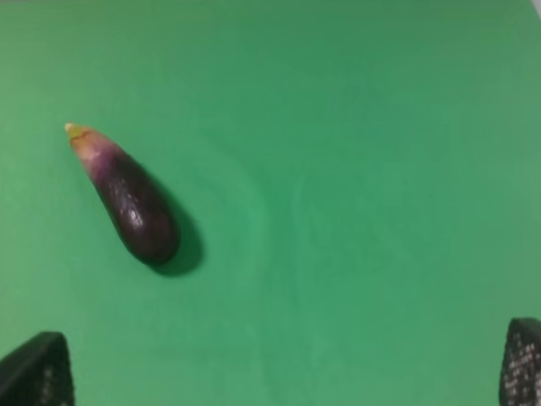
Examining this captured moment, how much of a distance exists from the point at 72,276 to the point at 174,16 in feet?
1.016

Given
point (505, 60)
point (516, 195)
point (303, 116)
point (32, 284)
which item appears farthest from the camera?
point (505, 60)

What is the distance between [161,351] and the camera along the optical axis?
0.397 meters

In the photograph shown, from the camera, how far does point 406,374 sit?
1.293 feet

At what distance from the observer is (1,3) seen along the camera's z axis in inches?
23.81

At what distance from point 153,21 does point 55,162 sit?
19.7 cm

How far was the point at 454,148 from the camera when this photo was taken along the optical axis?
508mm

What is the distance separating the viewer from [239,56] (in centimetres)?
56.7

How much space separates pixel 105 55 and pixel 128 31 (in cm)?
4.0

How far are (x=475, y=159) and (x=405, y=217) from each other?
0.306ft

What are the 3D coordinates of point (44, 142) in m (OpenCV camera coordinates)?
(-0.199, -0.053, 0.500)

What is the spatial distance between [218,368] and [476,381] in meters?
0.179

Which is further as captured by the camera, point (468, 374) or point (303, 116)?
point (303, 116)

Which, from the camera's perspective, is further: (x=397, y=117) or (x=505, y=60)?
(x=505, y=60)

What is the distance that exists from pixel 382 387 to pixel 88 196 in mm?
275

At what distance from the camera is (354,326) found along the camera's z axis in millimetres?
412

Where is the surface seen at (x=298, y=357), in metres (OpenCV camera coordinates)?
(0.020, 0.109, 0.398)

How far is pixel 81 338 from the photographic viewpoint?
0.401 m

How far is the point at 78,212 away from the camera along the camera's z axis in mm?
459

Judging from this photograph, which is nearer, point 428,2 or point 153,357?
point 153,357

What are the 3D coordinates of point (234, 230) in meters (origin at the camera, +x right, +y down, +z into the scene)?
(-0.029, 0.022, 0.452)

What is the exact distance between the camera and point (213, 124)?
51.6 cm

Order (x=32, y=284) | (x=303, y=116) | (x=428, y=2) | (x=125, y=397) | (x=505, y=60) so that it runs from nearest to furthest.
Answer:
(x=125, y=397), (x=32, y=284), (x=303, y=116), (x=505, y=60), (x=428, y=2)
